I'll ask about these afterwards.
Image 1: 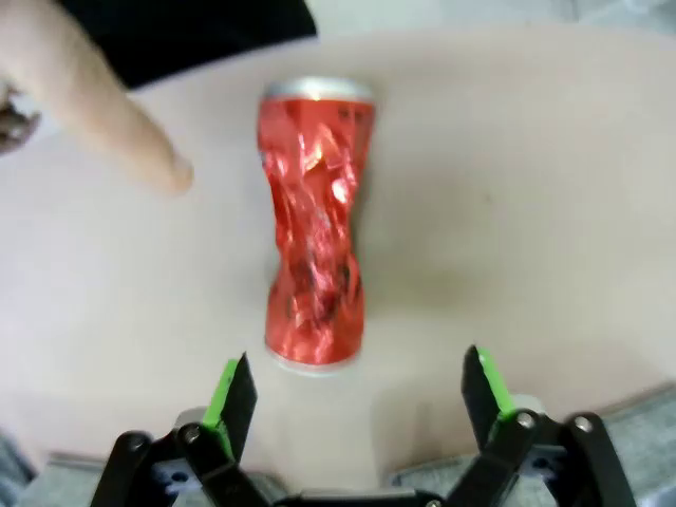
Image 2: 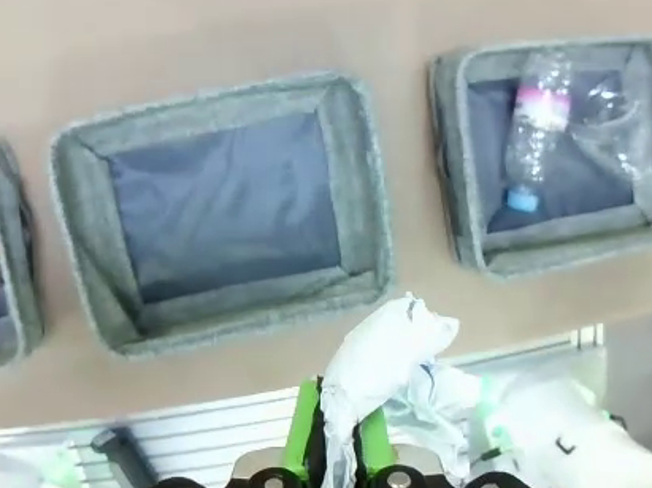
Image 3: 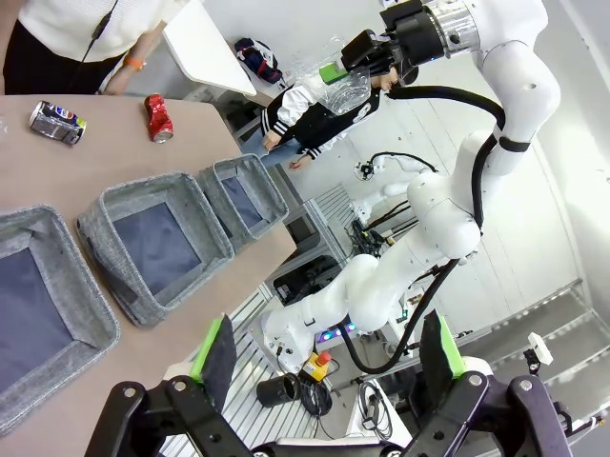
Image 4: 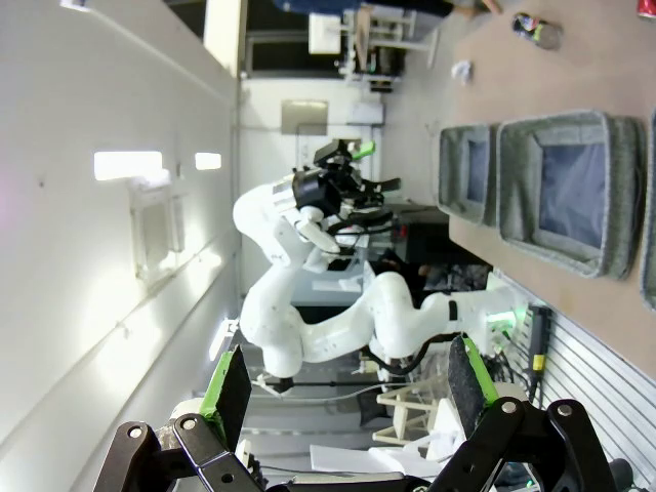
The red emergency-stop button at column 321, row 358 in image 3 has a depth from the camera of one hundred eight centimetres.
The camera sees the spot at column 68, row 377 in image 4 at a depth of one hundred seventy-four centimetres.
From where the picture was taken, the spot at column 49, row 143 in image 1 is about twenty-one centimetres away.
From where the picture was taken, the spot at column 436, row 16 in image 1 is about seventeen centimetres away.
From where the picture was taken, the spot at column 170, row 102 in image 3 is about ninety-two centimetres away.
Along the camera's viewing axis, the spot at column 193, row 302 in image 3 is sixty-seven centimetres out.
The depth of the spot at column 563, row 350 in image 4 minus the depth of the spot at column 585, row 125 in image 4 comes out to twenty-eight centimetres.
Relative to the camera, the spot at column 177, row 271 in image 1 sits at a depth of twenty-two centimetres.
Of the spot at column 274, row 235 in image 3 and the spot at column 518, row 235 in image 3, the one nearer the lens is the spot at column 274, row 235 in image 3.
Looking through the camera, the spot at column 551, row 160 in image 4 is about fifty-seven centimetres away.
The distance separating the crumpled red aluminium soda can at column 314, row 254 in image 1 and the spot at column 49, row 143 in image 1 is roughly twenty-one centimetres.
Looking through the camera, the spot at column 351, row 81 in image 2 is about forty-nine centimetres away.
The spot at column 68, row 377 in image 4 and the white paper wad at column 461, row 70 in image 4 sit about two hundred thirty-seven centimetres from each other.
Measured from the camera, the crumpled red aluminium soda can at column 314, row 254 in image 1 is sixteen centimetres away.
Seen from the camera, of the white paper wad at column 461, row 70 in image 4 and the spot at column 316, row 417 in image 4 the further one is the spot at column 316, row 417 in image 4.
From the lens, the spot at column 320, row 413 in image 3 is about one hundred five centimetres away.
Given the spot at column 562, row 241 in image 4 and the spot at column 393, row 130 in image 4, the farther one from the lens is the spot at column 393, row 130 in image 4.
